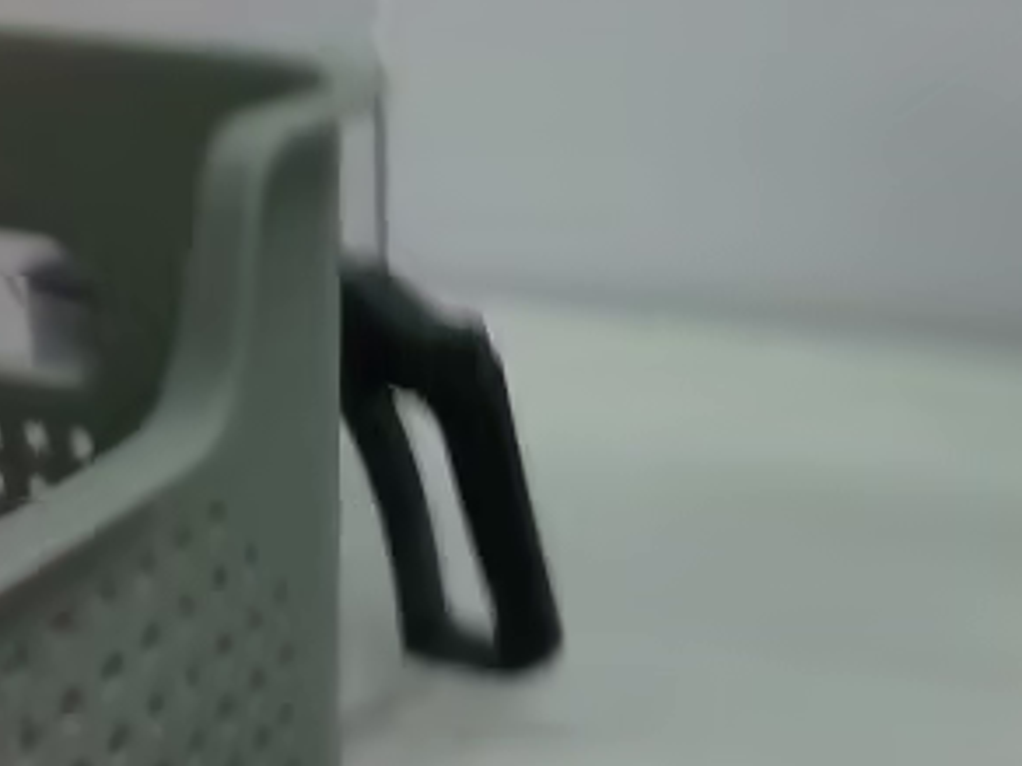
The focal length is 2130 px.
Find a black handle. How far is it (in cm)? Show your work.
Location: (400, 348)
Endpoints: (398, 281), (487, 670)
Apparent size = sqrt((487 - 398)**2 + (670 - 281)**2) = 399 px
Real size ~ 9.9 cm
Depth = focal length * real size / apparent size = 2130 * 9.9 / 399 = 52.8 cm
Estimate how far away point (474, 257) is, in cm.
93.3
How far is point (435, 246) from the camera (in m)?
0.936
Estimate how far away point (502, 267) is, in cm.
93.1
